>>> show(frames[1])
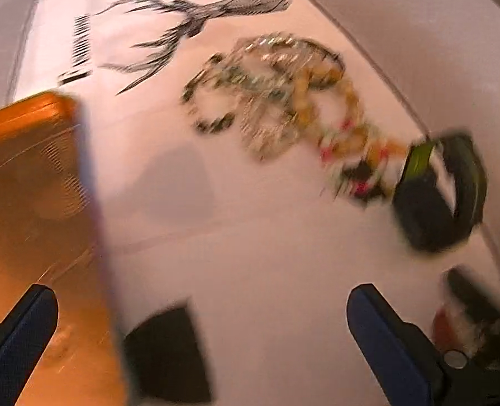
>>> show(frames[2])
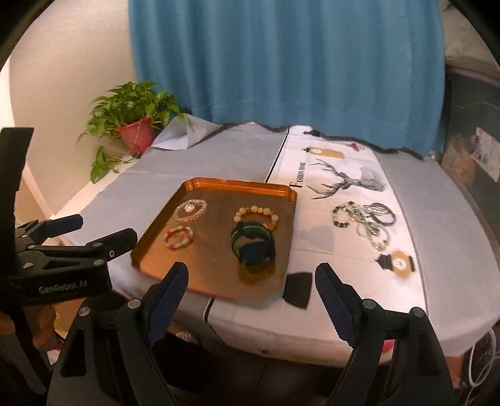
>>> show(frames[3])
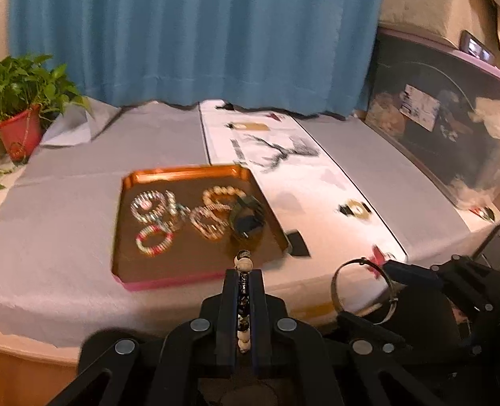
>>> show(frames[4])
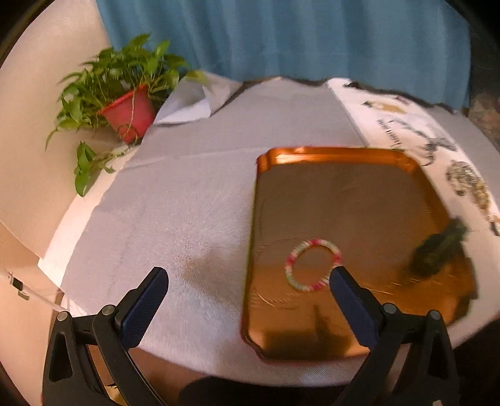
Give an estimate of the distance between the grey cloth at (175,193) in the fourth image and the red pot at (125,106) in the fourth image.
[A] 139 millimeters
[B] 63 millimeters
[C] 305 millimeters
[C]

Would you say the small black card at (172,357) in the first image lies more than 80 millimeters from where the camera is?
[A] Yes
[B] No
[A]

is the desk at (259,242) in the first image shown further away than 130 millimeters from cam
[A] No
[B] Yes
[B]

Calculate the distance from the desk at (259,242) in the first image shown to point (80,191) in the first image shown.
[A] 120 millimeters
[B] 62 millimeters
[A]

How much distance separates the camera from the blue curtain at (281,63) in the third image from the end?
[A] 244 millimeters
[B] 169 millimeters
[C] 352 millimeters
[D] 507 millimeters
[D]

